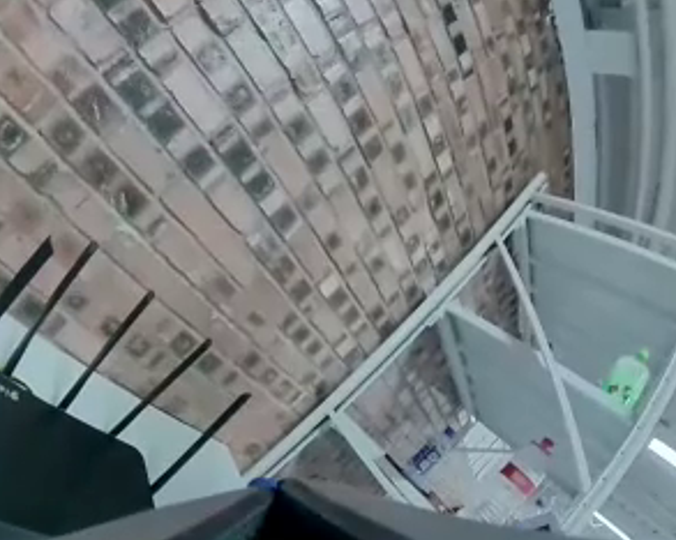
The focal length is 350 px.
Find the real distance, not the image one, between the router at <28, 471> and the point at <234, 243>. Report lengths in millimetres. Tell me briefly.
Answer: My estimate is 500 mm.
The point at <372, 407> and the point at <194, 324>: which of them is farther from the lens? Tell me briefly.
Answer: The point at <372, 407> is further.
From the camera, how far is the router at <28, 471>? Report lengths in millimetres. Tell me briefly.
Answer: 216 mm, roughly.
